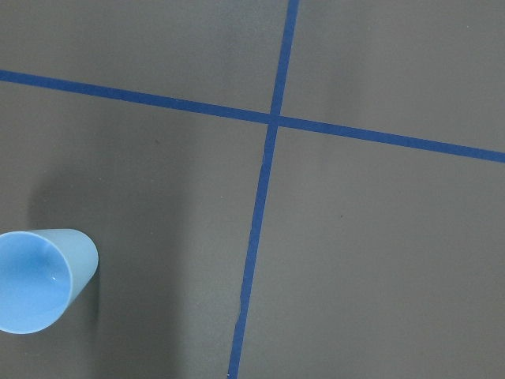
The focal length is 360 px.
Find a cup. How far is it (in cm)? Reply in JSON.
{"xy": [48, 264], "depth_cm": 33.6}
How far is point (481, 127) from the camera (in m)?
0.363
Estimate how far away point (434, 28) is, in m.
0.355
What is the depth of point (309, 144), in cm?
35.5
